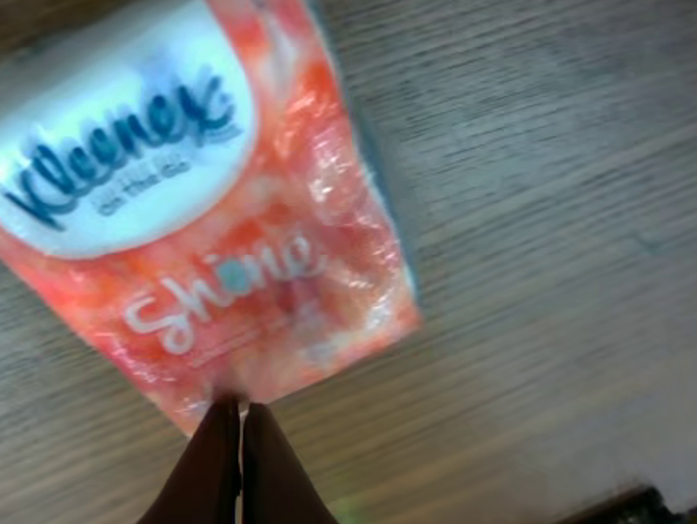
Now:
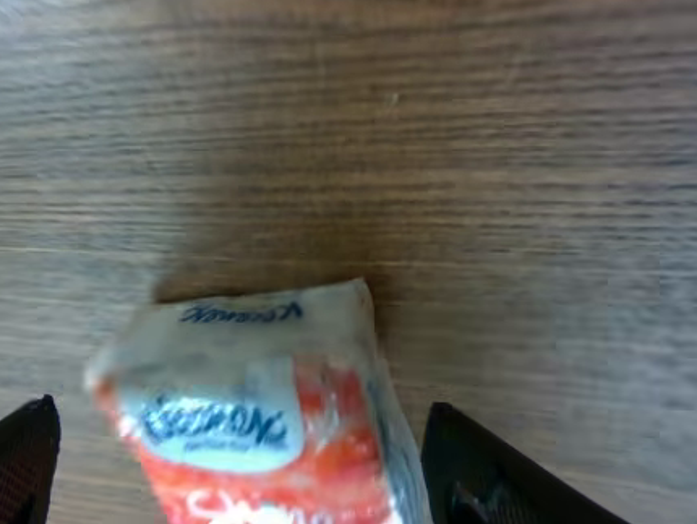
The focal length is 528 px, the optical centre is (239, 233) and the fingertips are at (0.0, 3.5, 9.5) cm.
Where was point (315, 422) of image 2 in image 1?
[264, 67]
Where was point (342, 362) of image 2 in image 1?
out of view
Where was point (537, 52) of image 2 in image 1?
out of view
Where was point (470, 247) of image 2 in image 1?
out of view
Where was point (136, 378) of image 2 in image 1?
out of view
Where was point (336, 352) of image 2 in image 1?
out of view
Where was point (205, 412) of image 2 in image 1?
[108, 128]
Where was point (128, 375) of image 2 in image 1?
out of view
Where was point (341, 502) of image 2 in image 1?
[316, 193]
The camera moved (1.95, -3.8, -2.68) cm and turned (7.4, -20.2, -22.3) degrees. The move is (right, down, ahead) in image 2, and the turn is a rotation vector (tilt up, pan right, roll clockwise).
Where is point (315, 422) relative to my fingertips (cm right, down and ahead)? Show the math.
Same point in image 1: (264, 67)
Lens distortion: small
Corrected for the turn = (264, 67) rotated by (-7.4, 20.2, 22.3) degrees = (508, 186)
Parallax in y = 186 - 422 = -236 px
Pixels from centre = 186 - 233 = -47 px
Depth = (focal length * move down - pixels from centre * move ahead) / parallax = (528 * (-3.8) - (-47) * (-2.68)) / (-236) = (-2006.4 - 125.96) / (-236) = -2132.36 / (-236) = 9.0 cm
Right of the camera = (x - centre x) * depth / focal length = (315 - 239) * 9.0 / 528 = 1.3 cm
Down from the camera = (y - centre y) * depth / focal length = (422 - 233) * 9.0 / 528 = 3.2 cm
Offset = (right, down, depth) - fingertips = (1.3, 3.2, 9.0) - (0.0, 3.5, 9.5) = (1.3, -0.3, -0.5) cm
Between the fingers? yes
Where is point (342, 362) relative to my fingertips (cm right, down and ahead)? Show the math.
Same point in image 1: out of view, so can't triangulate
Depth ≈ 8.5 cm
Right of the camera = (x - centre x) * depth / focal length = (342 - 239) * 8.5 / 528 = 1.7 cm
Down from the camera = (y - centre y) * depth / focal length = (362 - 233) * 8.5 / 528 = 2.1 cm
Offset = (right, down, depth) - fingertips = (1.7, 2.1, 8.5) - (0.0, 3.5, 9.5) = (1.7, -1.4, -1.0) cm
Between the fingers? maybe
